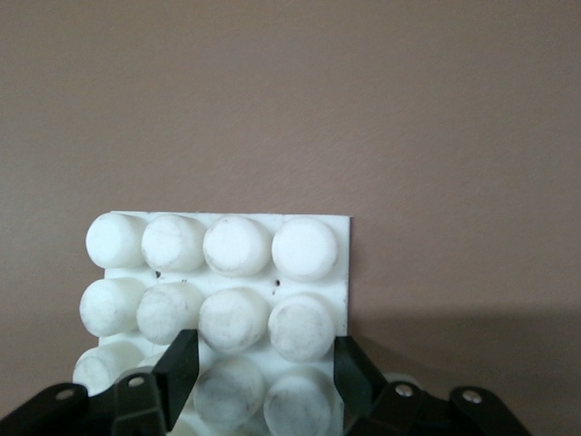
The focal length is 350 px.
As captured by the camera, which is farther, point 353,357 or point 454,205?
point 454,205

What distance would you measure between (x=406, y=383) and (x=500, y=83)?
130 millimetres

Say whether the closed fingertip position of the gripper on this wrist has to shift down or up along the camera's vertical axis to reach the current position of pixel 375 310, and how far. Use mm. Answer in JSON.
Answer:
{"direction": "up", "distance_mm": 20}

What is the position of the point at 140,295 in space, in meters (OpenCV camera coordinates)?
(-0.074, 0.037, 0.169)

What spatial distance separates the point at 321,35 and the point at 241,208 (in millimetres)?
96

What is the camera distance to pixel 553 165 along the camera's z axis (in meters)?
0.142

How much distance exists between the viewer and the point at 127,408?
9.6cm

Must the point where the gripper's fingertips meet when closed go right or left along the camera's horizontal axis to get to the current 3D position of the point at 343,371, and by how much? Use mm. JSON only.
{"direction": "right", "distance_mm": 30}

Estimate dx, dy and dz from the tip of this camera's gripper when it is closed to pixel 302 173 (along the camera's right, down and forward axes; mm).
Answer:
(16, -82, 7)

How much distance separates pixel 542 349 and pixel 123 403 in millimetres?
151

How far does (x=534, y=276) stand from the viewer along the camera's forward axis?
14.0 centimetres

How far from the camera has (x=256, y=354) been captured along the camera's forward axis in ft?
0.518

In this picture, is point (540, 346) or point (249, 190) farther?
point (249, 190)

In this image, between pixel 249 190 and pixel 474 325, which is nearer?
pixel 474 325

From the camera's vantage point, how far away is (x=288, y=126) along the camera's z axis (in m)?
0.175

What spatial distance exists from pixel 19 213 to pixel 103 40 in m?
0.120

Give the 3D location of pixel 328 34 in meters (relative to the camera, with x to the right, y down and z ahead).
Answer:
(0.018, -0.093, 0.175)

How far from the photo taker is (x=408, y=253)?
0.154 metres

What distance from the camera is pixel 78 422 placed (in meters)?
0.100

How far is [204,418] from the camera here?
0.146 m

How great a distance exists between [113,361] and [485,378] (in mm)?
161

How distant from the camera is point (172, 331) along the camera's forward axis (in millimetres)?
152

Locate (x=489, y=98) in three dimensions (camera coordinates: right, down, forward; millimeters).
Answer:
(86, -53, 152)

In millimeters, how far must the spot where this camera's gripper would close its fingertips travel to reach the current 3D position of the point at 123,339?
73

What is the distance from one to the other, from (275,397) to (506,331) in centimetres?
9.8
